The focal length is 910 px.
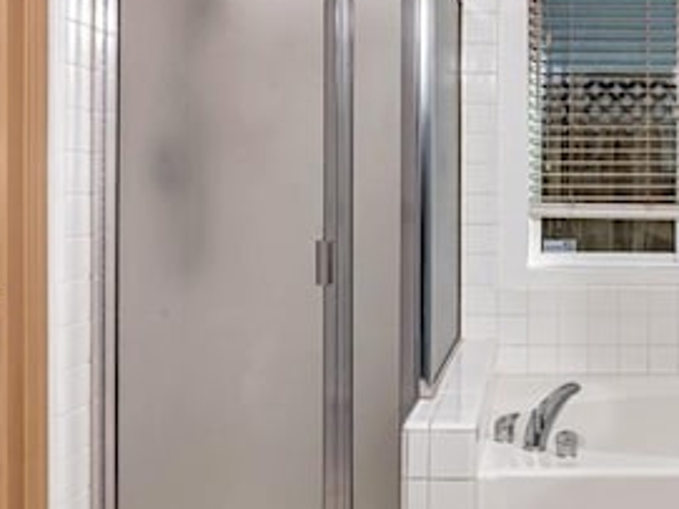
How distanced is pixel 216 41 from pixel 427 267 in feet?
2.52

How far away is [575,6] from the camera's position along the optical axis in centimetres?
306

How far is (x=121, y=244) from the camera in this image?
2.43 metres

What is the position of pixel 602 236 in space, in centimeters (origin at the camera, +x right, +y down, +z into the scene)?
(92, -6, 312)

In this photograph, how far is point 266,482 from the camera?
240 centimetres

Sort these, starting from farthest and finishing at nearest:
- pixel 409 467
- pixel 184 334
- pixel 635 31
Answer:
pixel 635 31 > pixel 184 334 > pixel 409 467

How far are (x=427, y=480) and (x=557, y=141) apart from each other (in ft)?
4.91

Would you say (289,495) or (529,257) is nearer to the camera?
(289,495)

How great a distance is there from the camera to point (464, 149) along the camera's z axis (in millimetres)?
3092

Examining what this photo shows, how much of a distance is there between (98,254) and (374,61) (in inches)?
33.0

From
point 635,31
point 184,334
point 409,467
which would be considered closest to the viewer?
point 409,467

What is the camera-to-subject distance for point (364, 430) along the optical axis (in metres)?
2.34

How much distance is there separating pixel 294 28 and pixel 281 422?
3.23 feet

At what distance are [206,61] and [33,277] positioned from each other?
65 cm

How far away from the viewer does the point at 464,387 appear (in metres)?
2.39

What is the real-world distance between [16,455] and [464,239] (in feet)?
4.98

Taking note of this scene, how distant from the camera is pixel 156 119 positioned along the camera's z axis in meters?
2.39

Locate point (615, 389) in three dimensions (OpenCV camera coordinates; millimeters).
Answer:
(887, 439, 2865)

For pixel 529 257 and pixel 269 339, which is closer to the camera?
pixel 269 339

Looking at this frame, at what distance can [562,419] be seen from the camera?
279 centimetres

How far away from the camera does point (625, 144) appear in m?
3.05

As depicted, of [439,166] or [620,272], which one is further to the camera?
[620,272]

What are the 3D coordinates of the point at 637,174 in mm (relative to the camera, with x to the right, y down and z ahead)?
(1032, -277, 3045)
